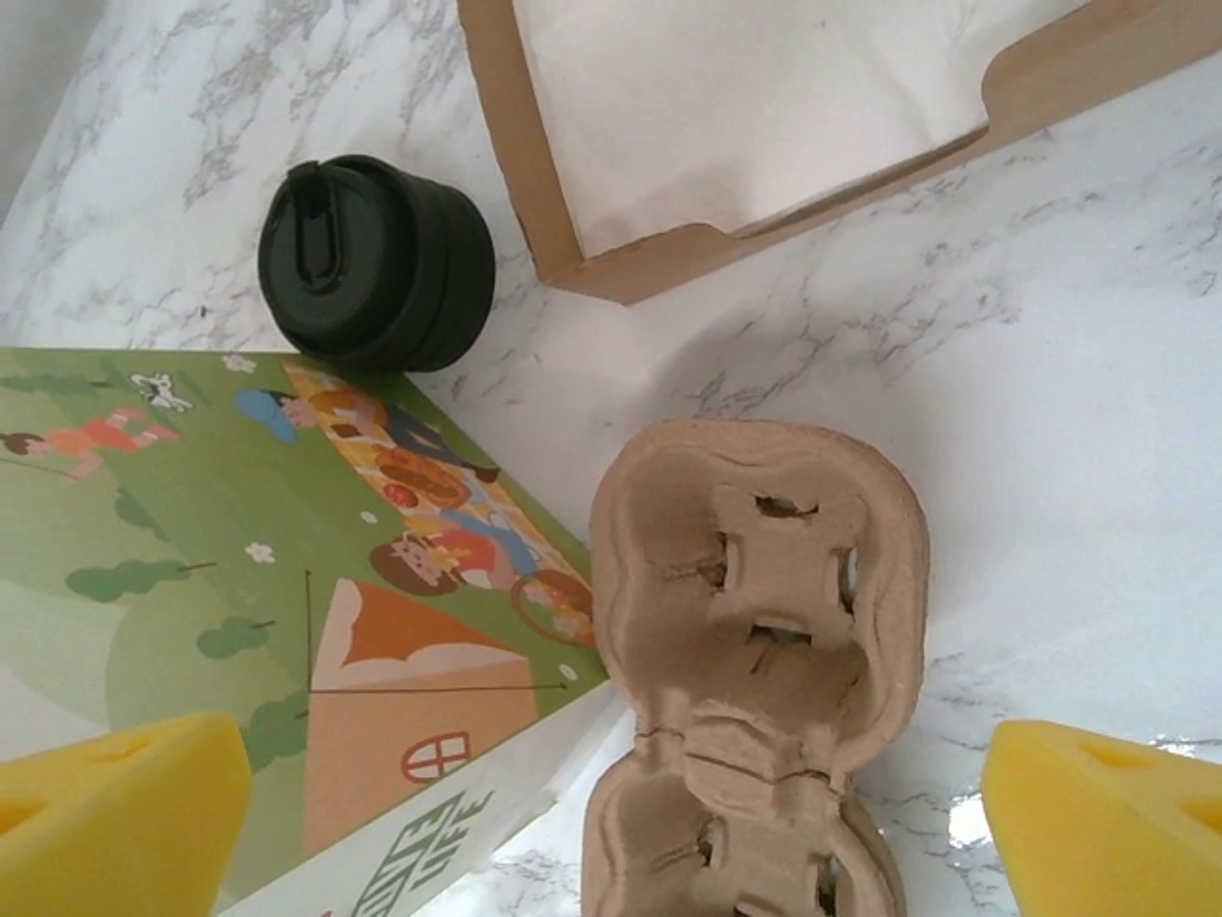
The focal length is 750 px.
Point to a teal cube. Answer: Not in this picture.
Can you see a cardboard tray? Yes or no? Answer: Yes.
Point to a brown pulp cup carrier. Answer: (753, 591)
